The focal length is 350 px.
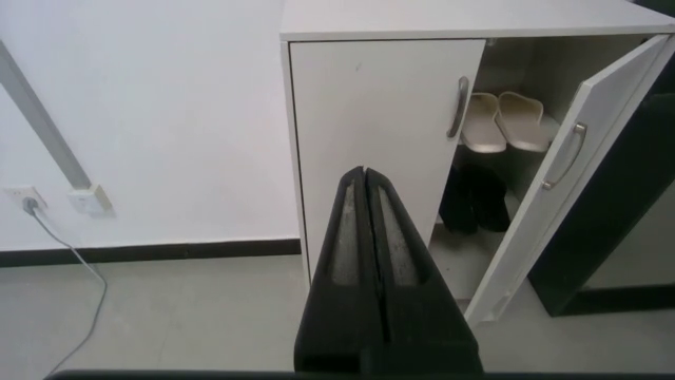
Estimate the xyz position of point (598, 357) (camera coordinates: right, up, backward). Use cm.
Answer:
(70.9, -44.1, -92.5)

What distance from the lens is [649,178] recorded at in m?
0.67

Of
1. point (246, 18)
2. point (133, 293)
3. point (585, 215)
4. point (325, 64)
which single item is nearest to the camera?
point (325, 64)

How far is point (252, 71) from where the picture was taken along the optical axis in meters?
0.74

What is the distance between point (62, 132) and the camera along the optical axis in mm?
802

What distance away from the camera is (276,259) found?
112.3 centimetres

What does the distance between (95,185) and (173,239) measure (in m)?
0.26

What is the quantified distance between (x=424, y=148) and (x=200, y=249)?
821mm

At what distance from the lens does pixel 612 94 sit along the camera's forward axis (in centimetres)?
42.9

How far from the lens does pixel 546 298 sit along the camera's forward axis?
98.9 centimetres

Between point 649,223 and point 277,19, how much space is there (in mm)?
891

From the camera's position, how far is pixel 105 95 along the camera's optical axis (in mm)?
750

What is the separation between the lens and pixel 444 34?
421 mm

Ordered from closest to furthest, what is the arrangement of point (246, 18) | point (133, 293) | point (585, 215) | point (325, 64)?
point (325, 64) < point (246, 18) < point (585, 215) < point (133, 293)

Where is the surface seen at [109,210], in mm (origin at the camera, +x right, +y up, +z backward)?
(-634, -48, -968)

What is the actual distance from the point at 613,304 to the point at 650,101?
626 mm

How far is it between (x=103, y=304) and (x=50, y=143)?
48.7cm

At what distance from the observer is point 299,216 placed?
0.60 metres

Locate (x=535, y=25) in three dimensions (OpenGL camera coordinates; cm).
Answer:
(25.0, 20.9, -43.0)

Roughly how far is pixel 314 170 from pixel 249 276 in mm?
650

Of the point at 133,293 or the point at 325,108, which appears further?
the point at 133,293

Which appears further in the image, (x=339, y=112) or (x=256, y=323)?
(x=256, y=323)

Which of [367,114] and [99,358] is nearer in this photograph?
[367,114]
